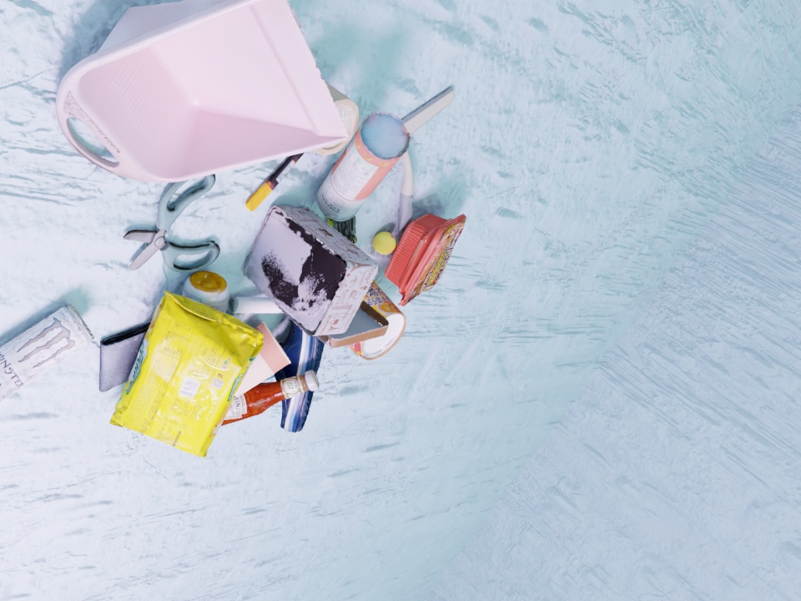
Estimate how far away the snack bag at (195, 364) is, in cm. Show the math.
Edges: (219, 310), (162, 442)
Physical size across the line of sight: about 20.5 cm
Size in pixels = sqrt((219 - 162)^2 + (442 - 310)^2) = 144 px
Focal length: about 770 px
Depth = focal length * physical size / size in pixels = 770 * 20.5 / 144 = 109.6 cm
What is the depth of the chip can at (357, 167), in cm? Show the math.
Edges: (397, 117), (329, 218)
Physical size across the line of sight: about 17.0 cm
Size in pixels = sqrt((397 - 329)^2 + (218 - 117)^2) = 122 px
Depth = focal length * physical size / size in pixels = 770 * 17.0 / 122 = 107.3 cm
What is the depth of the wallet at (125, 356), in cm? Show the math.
Edges: (149, 322), (100, 391)
Physical size across the line of sight: about 12.4 cm
Size in pixels = sqrt((149 - 100)^2 + (391 - 322)^2) = 85 px
Depth = focal length * physical size / size in pixels = 770 * 12.4 / 85 = 112.3 cm
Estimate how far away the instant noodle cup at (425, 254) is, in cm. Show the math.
Edges: (439, 216), (399, 304)
Physical size across the line of sight: about 17.3 cm
Size in pixels = sqrt((439 - 399)^2 + (304 - 216)^2) = 97 px
Depth = focal length * physical size / size in pixels = 770 * 17.3 / 97 = 137.3 cm
